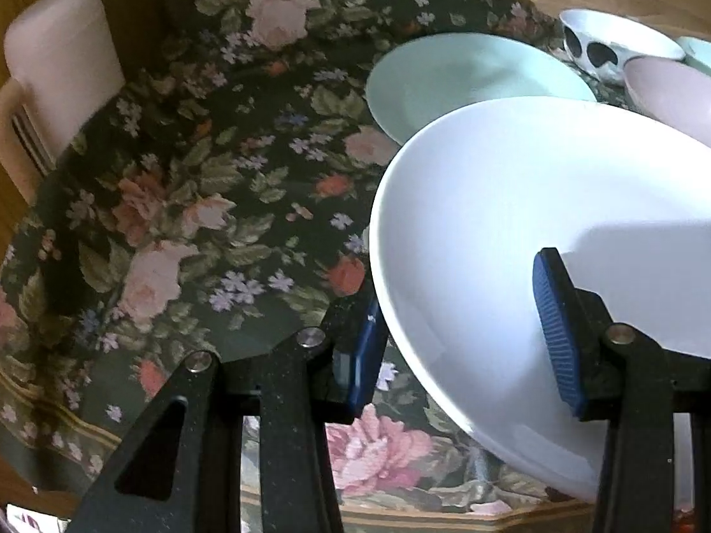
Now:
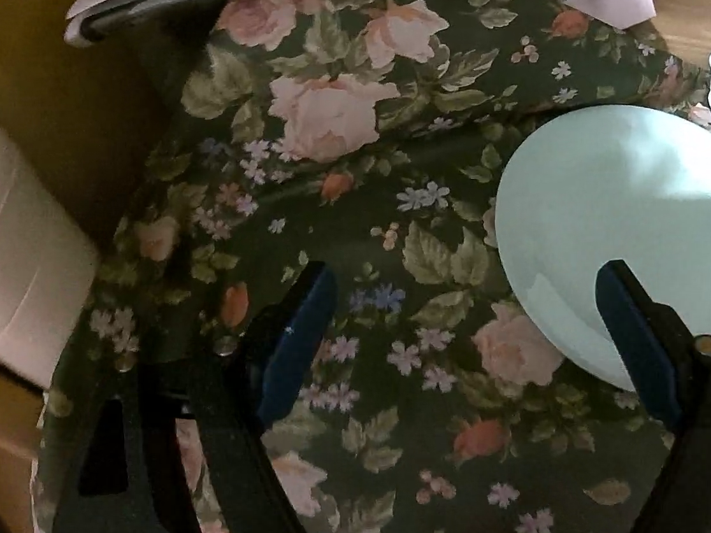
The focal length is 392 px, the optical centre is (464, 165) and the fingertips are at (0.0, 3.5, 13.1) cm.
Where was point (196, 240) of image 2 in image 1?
[183, 96]
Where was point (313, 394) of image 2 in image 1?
[240, 161]
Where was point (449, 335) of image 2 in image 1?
[329, 137]
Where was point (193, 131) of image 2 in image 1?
[196, 24]
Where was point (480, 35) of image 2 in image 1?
out of view
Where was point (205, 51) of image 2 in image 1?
out of view
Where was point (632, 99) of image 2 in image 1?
[485, 30]
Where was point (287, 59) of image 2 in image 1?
out of view
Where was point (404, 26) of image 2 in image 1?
out of view
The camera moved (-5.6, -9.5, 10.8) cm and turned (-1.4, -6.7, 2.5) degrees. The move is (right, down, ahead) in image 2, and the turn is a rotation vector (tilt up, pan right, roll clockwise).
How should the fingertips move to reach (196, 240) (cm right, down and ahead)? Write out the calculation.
In image 1: (183, 96)
Lens distortion: too large to triangulate
Depth by eye ≈ 17.2 cm
Right of the camera ≈ -14.4 cm
Down from the camera ≈ 4.0 cm
From the fingertips = (right, down, depth) - fingertips = (-14.4, 4.0, 17.2) - (0.0, 3.5, 13.1) = (-14.4, 0.5, 4.1) cm
Between the fingers? no
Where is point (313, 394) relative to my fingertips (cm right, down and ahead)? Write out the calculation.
In image 1: (240, 161)
Lens distortion: too large to triangulate
Depth by eye ≈ 13.1 cm
Right of the camera ≈ -6.2 cm
Down from the camera ≈ 9.3 cm
From the fingertips = (right, down, depth) - fingertips = (-6.2, 9.3, 13.1) - (0.0, 3.5, 13.1) = (-6.2, 5.8, 0.0) cm
Between the fingers? no
